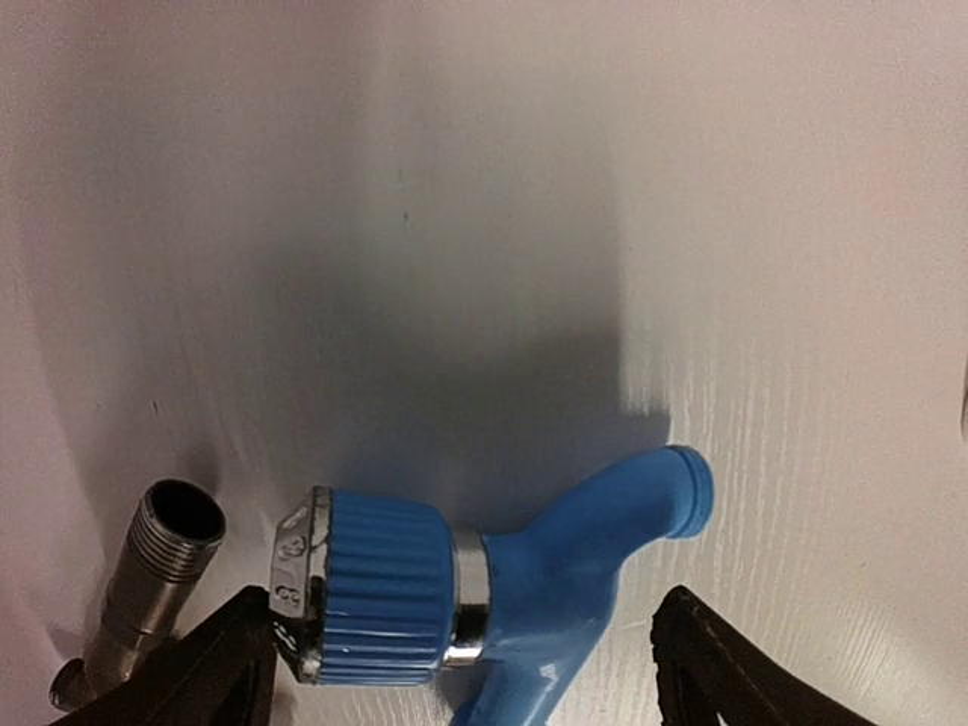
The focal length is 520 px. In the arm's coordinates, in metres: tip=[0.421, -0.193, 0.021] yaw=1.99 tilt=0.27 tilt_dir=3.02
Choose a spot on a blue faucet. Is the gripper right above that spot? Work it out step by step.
Blue faucet: pixel (387, 596)
Where the gripper would land: (473, 614)
Gap right in the image ≈ -0.016 m
Gap up in the image ≈ 0.016 m
Image right, in the arm's axes = (cos(yaw), sin(yaw)) = (cos(1.99), sin(1.99)) = (-0.407, 0.913)
Image up, in the arm's axes = (-sin(yaw), cos(yaw)) = (-0.913, -0.407)
Move = gap right × image right + gap up × image up = -0.016 × (-0.407, 0.913) + 0.016 × (-0.913, -0.407) = (-0.008, -0.021) m
New position = tip + move = (0.421, -0.193) + (-0.008, -0.021) = (0.413, -0.214) m
Length of the move = √((-0.008)² + (-0.021)²) = 0.022 m
Lined up (within 0.02 m)? 0.022 ≥ 0.02, so no
